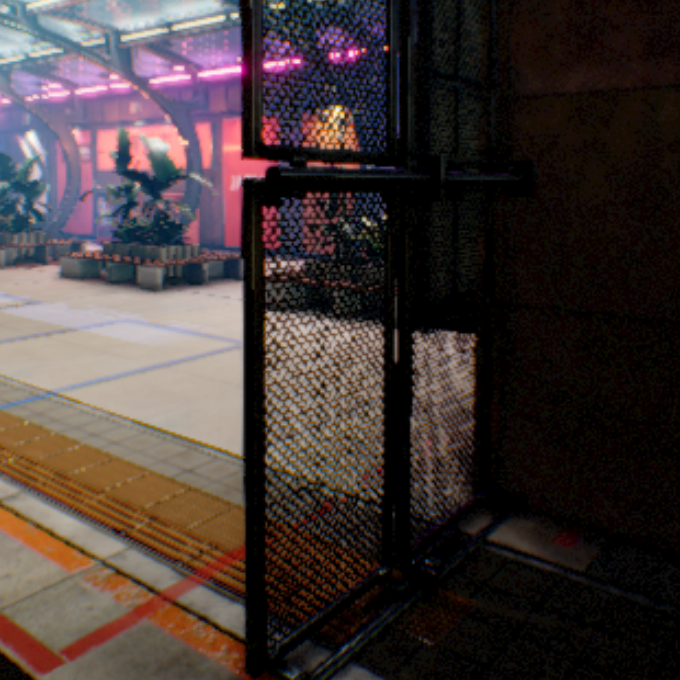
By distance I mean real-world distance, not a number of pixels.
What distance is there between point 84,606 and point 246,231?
2542mm

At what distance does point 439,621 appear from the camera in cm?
414

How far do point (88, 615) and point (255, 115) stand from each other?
299 cm

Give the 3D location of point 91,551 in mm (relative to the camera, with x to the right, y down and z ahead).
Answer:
(-1640, 1346, 4868)

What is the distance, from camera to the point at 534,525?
5169 millimetres

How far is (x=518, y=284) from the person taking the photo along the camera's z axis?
5.07 metres

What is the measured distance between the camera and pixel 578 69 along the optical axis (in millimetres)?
4504

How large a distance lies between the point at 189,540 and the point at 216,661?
3.99ft

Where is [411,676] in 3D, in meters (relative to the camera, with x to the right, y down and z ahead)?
(0.35, 1.62, 3.72)

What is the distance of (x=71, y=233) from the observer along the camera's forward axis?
1169 inches

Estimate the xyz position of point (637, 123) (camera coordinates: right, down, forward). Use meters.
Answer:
(1.91, -1.41, 4.35)

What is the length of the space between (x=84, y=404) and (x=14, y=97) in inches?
835

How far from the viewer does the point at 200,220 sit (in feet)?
81.1

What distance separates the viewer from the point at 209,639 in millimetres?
4019

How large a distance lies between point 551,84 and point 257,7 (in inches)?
98.9

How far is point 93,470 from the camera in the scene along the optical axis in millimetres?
6136

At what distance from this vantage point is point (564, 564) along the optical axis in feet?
15.3
